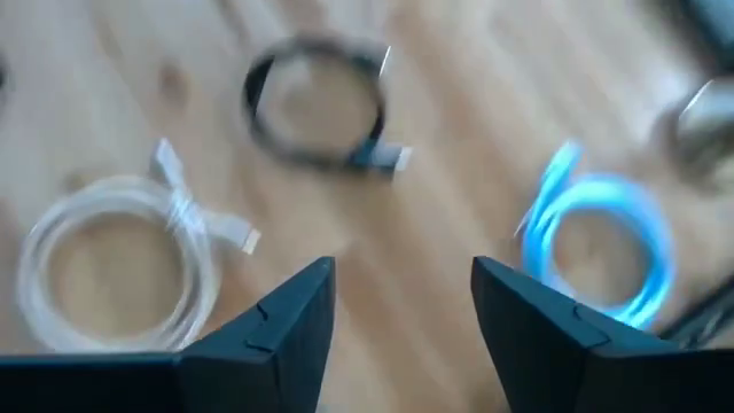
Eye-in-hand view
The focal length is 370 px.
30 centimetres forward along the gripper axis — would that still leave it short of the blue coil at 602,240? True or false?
false
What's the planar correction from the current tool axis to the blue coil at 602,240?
right: 199 millimetres; down: 91 millimetres
